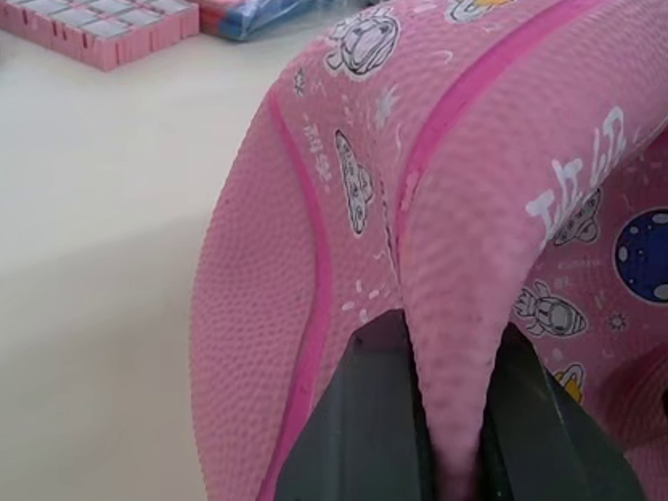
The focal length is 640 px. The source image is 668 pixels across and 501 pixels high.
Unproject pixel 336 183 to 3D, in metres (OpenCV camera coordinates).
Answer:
(0.001, -0.013, 0.128)

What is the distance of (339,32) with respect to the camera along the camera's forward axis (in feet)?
0.407

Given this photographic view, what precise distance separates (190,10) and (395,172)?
42.3 cm

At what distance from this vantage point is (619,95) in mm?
84

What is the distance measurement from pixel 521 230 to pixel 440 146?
1.4 cm

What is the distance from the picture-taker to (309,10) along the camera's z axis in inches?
20.85

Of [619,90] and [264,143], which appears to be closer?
[619,90]

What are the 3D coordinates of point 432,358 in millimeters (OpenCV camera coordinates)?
(10, 11, 65)

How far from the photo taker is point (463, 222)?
67 mm

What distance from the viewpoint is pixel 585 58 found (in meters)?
0.083

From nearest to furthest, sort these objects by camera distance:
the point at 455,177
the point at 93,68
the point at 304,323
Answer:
the point at 455,177, the point at 304,323, the point at 93,68

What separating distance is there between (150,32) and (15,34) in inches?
3.33

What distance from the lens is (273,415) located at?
130mm

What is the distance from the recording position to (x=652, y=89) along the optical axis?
0.294ft

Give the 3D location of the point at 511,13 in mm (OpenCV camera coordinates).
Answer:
(27, -35, 95)

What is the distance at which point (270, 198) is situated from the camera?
0.475 feet

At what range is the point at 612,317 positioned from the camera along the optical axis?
0.152 metres

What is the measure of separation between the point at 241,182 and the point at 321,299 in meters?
0.036

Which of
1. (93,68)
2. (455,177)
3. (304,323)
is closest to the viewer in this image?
(455,177)

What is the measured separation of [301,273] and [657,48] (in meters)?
0.079

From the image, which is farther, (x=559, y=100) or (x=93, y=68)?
(x=93, y=68)

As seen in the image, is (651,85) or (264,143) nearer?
(651,85)

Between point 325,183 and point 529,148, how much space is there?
0.212 feet
